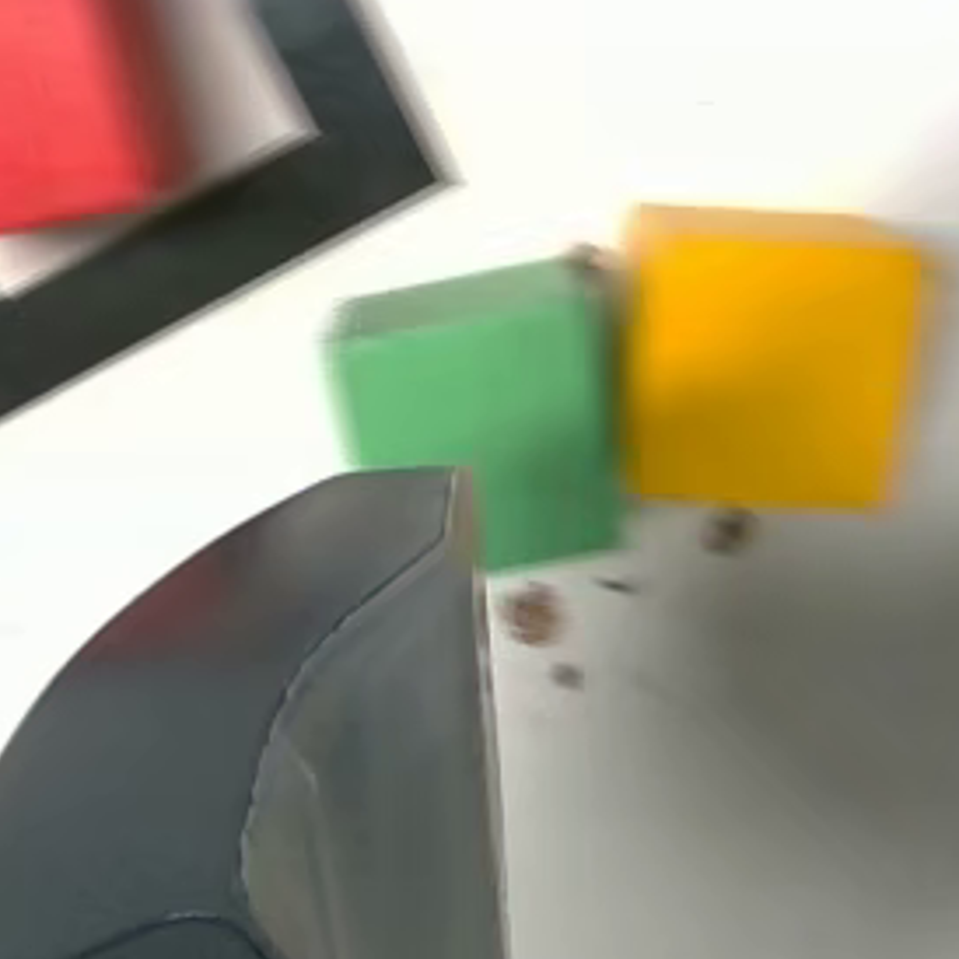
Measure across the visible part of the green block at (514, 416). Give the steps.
Physical size ≈ 4.1 cm
Edges: (349, 450), (610, 397)
Size in pixels = √((610 − 349)² + (450 − 397)²) = 266 px
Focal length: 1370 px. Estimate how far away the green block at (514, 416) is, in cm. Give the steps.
Depth = focal length × physical size ÷ size in pixels = 1370 × 4.1 ÷ 266 = 21.1 cm
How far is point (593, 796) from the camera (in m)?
0.28
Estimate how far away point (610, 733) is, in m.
0.27
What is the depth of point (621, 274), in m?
0.23
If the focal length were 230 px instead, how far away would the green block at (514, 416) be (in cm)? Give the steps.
Depth = focal length × physical size ÷ size in pixels = 230 × 4.1 ÷ 266 = 3.5 cm
